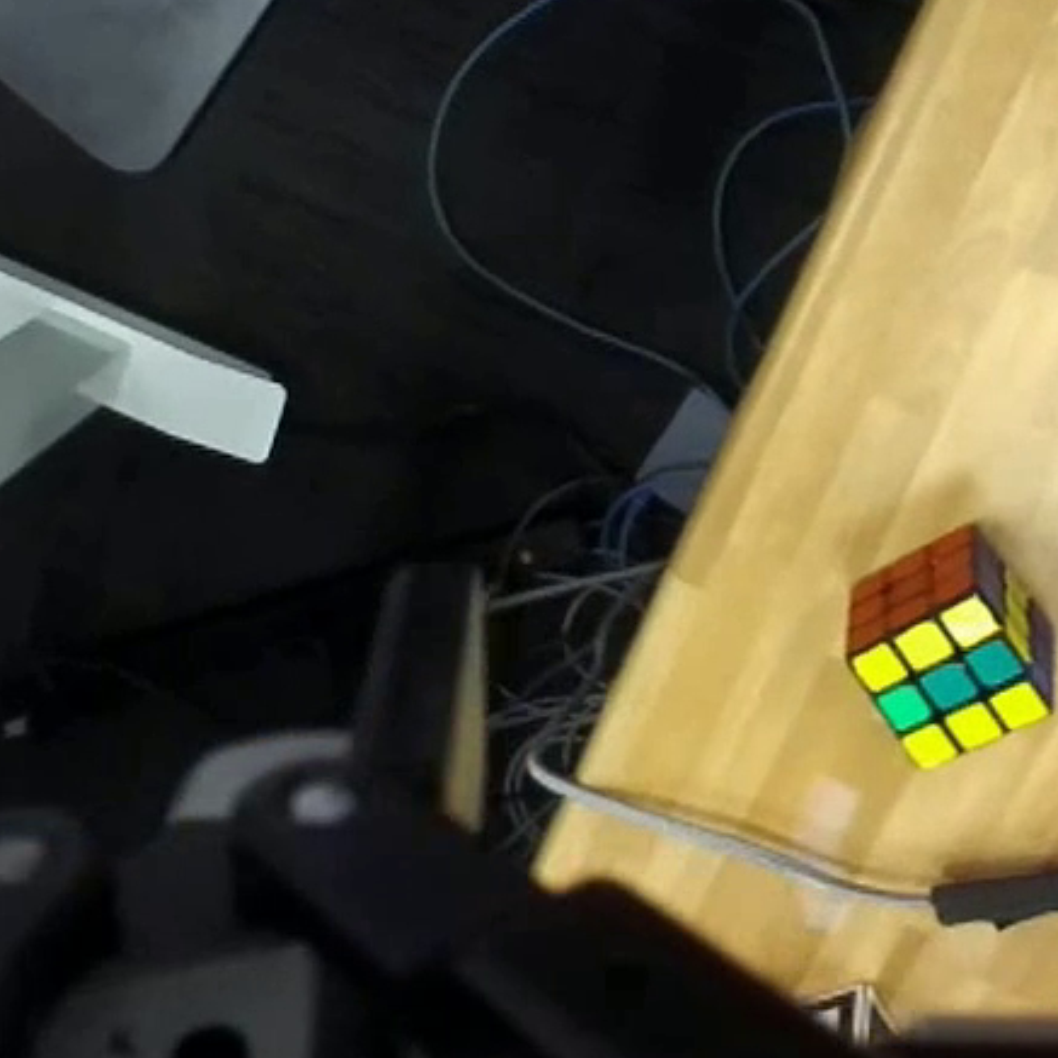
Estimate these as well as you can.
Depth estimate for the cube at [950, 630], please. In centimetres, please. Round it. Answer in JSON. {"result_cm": 61}
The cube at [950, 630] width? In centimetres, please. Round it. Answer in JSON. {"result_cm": 7}
